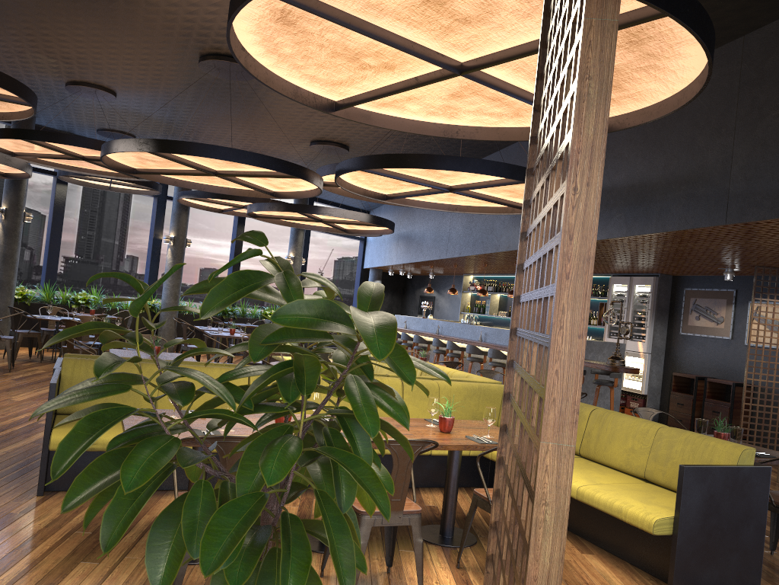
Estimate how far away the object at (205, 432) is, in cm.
384.5
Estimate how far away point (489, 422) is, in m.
4.684
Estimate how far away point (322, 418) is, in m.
4.715
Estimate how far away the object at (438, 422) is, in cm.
508.8
